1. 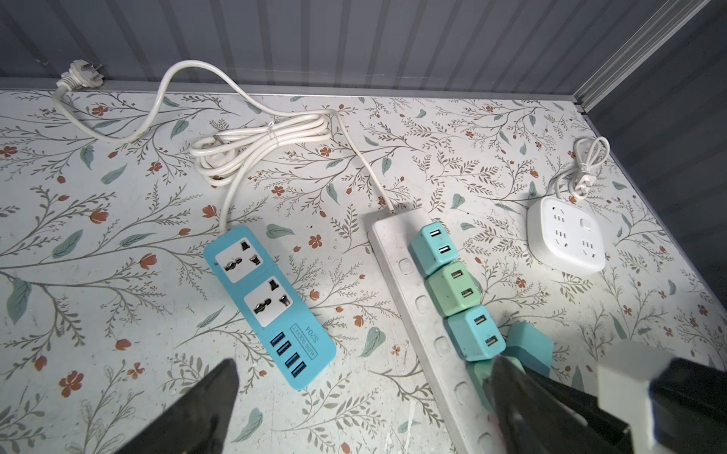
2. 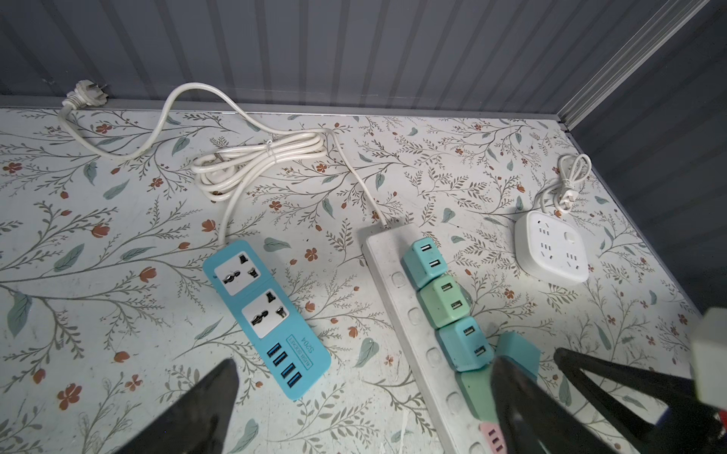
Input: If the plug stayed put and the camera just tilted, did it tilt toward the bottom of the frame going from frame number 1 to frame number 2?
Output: No.
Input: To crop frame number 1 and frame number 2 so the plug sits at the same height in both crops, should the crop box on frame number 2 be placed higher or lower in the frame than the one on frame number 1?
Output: Lower.
